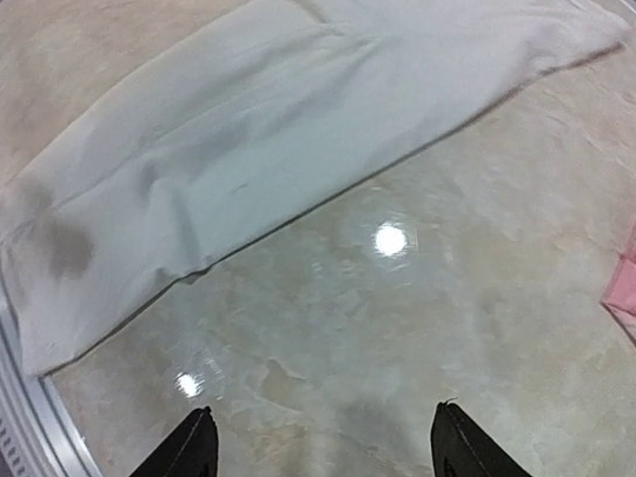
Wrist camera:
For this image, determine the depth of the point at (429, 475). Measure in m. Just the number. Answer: 0.245
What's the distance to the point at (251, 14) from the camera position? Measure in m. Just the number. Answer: 0.349
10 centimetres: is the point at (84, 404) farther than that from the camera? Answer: yes
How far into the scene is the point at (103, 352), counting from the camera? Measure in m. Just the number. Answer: 0.300
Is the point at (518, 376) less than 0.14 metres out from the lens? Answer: no
